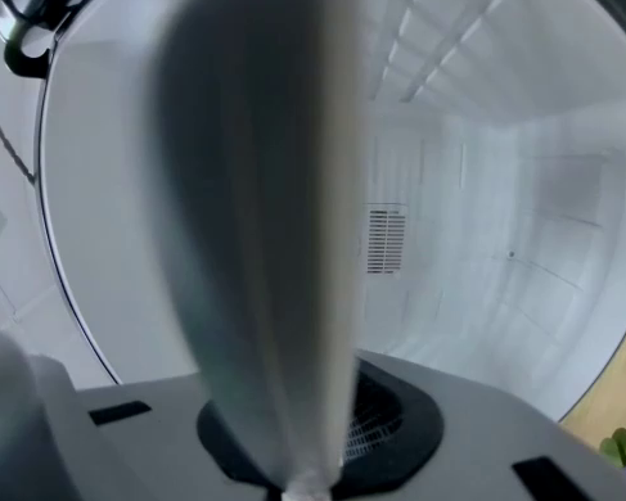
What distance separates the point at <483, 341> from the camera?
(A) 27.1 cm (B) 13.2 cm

(A)

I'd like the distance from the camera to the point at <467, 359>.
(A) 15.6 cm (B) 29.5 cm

(B)

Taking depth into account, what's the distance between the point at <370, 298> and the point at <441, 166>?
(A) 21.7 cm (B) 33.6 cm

(A)

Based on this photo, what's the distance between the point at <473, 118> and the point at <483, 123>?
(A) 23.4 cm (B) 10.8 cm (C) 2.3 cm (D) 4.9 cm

(C)

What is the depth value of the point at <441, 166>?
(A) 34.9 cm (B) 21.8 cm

(B)

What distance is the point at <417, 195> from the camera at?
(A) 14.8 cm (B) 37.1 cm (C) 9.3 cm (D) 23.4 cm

(D)

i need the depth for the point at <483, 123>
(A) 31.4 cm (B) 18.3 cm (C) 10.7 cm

(B)

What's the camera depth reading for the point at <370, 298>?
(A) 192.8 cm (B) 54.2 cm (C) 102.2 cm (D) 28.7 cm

(D)

